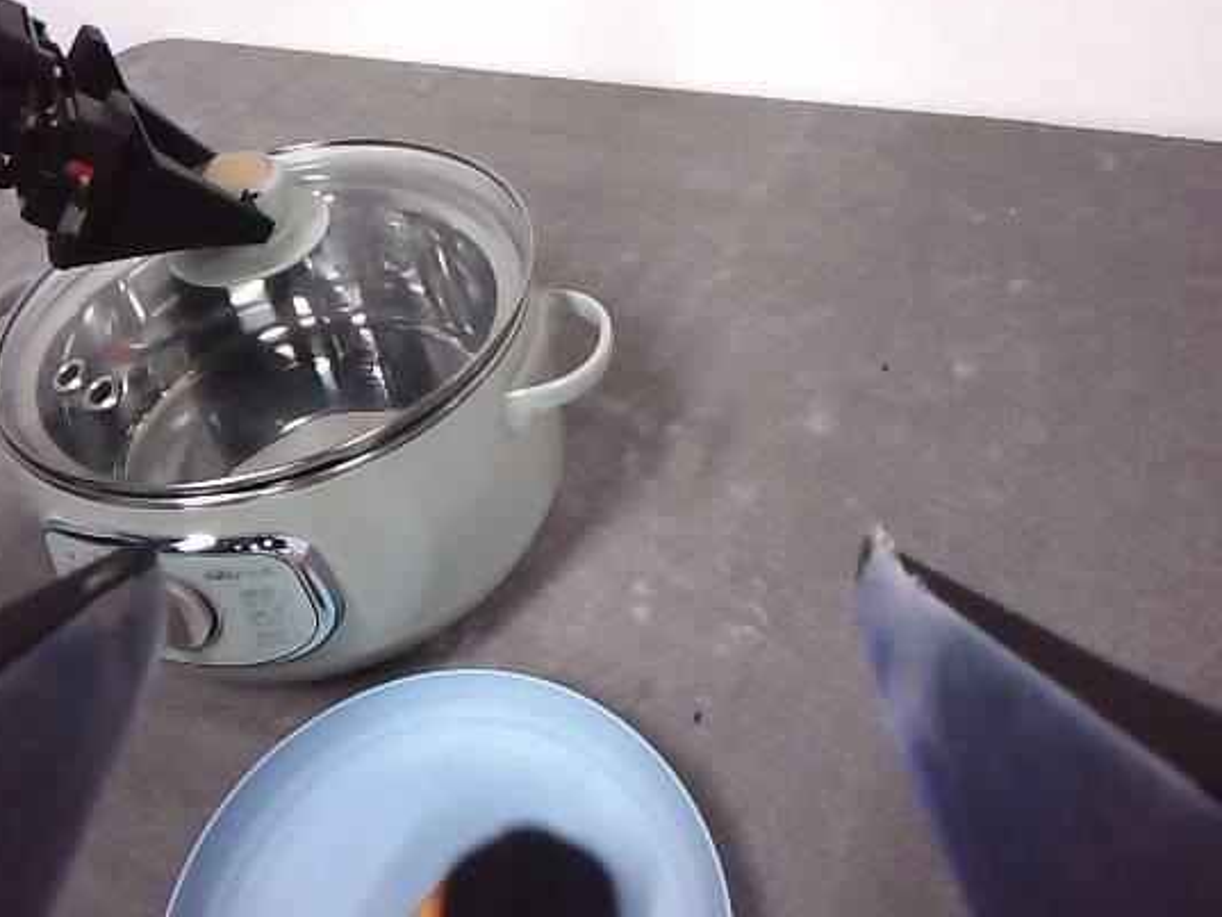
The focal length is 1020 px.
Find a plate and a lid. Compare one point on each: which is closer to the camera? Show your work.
Plate: pixel (415, 770), depth ~ 41.5 cm
Lid: pixel (208, 369), depth ~ 51.4 cm
Comparison: 41.5 < 51.4
Closer to the camera: plate
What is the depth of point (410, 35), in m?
0.922
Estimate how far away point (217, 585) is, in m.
0.383
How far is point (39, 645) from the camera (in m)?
0.099
